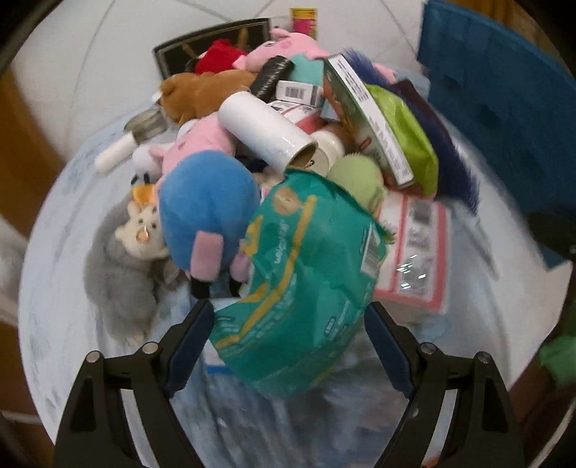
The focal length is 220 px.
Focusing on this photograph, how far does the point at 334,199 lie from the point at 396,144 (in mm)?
100

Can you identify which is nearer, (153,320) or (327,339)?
(327,339)

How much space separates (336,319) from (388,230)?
4.12 inches

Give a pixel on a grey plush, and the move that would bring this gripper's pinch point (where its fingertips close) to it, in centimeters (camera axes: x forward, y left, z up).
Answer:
(119, 274), offset (3.2, 15.8, 0.6)

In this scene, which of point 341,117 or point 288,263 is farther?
point 341,117

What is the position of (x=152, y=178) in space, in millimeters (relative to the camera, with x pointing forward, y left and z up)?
(263, 191, 93)

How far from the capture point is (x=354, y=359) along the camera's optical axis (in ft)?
0.571

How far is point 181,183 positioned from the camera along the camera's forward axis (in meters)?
0.158

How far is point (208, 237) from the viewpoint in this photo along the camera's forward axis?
6.17 inches

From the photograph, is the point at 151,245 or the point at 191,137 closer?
the point at 151,245

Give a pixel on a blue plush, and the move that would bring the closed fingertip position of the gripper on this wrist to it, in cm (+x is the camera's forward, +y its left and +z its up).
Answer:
(205, 212), offset (2.2, 5.9, 5.7)

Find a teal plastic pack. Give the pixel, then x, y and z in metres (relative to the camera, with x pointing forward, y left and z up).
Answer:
(306,281), at (0.112, -0.010, -0.019)

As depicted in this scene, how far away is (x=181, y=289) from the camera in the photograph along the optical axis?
0.209 m

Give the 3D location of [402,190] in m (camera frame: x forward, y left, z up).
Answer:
(0.196, -0.115, 0.054)

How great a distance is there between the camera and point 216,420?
149 millimetres

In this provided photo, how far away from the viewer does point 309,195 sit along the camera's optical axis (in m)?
0.119

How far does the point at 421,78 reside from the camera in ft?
1.644

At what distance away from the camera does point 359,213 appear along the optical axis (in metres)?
0.124

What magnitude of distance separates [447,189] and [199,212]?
0.271m

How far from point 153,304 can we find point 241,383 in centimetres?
11.7

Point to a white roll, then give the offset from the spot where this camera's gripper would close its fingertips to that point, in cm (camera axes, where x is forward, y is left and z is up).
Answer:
(266,133), offset (4.3, 1.7, 13.0)
